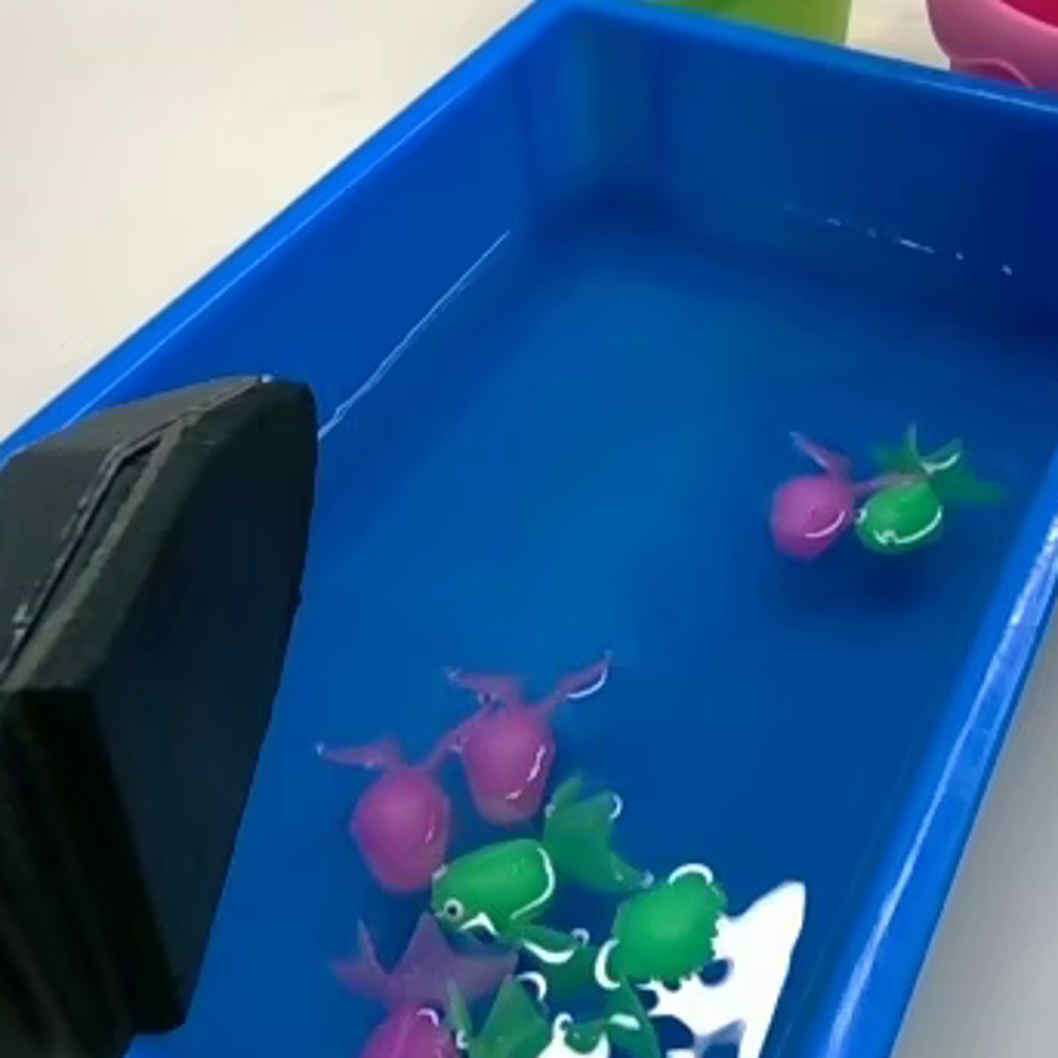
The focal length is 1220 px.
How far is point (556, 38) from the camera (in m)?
0.349
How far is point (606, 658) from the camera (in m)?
0.270
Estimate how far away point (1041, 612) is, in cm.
21.1
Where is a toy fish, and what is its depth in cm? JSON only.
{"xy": [498, 883], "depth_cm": 22.2}
